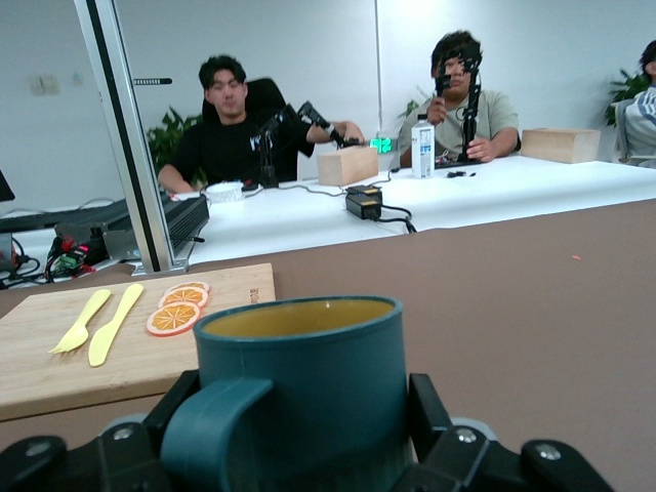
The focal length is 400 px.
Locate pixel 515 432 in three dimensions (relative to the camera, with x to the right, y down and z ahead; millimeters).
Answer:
(129, 128, 277)

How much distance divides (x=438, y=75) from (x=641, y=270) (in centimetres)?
129.2

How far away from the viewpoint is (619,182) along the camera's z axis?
96.8cm

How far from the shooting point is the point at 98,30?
19.37 inches

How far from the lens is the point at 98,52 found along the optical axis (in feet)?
1.640

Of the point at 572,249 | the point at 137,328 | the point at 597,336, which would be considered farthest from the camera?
the point at 572,249

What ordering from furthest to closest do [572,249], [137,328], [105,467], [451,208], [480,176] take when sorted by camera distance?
[480,176] → [451,208] → [572,249] → [137,328] → [105,467]

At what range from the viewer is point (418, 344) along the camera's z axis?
385 mm

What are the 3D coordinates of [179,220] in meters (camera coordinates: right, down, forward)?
(-0.284, -0.055, 0.744)

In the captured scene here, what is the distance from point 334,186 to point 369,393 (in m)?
1.112

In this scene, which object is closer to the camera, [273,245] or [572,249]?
[572,249]

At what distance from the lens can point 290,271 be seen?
58.3 centimetres

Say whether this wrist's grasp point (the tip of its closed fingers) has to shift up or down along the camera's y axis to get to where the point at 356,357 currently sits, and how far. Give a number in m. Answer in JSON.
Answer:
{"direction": "up", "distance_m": 0.032}

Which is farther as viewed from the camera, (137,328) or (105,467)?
(137,328)

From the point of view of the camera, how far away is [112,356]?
377 millimetres

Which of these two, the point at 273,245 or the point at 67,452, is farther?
the point at 273,245

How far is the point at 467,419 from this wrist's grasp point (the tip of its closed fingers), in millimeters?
180

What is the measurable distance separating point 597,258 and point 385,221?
1.224 ft

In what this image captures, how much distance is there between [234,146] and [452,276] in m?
1.567

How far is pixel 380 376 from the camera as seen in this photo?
11.9cm

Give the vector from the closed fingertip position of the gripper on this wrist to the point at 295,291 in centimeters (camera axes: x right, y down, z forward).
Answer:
(-3.6, -0.9, 35.3)

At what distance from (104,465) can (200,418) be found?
0.095 feet

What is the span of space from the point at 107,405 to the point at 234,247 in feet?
1.377

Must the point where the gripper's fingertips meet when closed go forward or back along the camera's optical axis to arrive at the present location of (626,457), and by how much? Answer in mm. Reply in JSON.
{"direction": "forward", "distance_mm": 87}

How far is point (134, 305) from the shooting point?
475 millimetres

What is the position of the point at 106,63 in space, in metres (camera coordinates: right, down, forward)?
(-0.288, -0.240, 0.504)

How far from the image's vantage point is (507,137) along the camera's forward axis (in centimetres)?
153.3
